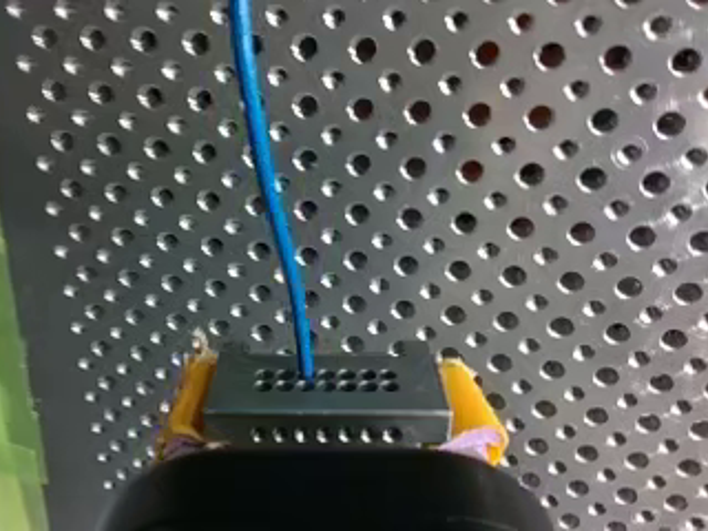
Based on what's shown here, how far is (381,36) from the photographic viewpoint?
0.741 feet

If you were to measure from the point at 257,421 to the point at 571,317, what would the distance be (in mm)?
182

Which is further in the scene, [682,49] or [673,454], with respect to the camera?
[673,454]

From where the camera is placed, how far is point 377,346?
11.09 inches

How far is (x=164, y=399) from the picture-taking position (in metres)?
0.317

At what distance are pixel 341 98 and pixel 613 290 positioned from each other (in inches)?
4.78

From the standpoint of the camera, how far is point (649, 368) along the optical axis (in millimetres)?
263

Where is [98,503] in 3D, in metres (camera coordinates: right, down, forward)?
(-0.142, 0.132, 0.361)

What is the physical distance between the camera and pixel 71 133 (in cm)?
26.2

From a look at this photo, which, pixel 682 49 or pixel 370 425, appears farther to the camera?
pixel 682 49

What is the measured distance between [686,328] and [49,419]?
29.8 centimetres

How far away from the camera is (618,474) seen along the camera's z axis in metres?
0.288

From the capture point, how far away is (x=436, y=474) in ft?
0.270

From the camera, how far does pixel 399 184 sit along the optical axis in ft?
0.811

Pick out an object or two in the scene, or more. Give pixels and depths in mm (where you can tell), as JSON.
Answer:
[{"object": "blue cable", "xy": [271, 198]}, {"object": "black connector", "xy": [328, 386], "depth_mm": 113}]

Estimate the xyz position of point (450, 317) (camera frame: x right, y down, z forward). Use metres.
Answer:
(0.039, 0.021, 0.271)

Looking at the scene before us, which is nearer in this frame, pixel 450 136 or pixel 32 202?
pixel 450 136

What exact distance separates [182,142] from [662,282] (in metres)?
0.185
